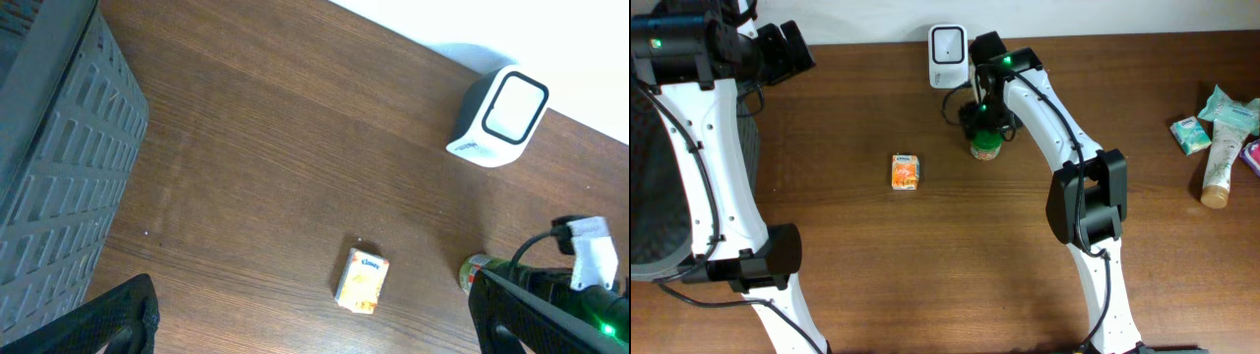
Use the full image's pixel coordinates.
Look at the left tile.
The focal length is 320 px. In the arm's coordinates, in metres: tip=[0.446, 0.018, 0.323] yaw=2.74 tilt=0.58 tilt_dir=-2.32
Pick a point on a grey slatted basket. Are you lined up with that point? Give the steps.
Grey slatted basket: pixel (59, 167)
Spot straight below the gripper: (258, 223)
Offset right in the image ≈ -0.132 m
Offset up in the image ≈ 0.046 m
Image right, in the arm's axes = (cos(yaw), sin(yaw)) = (cos(2.74), sin(2.74)) = (-0.920, 0.391)
Image up, in the arm's axes = (-sin(yaw), cos(yaw)) = (-0.391, -0.920)
Move = offset right * image right + offset up * image up = -0.132 * (-0.920, 0.391) + 0.046 * (-0.391, -0.920) = (0.103, -0.094) m
New position = tip + move = (0.446, 0.018) + (0.103, -0.094) = (0.549, -0.076) m
Length of the move = sqrt(0.103^2 + (-0.094)^2) = 0.139 m
Lined up (within 0.02 m)? 0.139 >= 0.02, so no
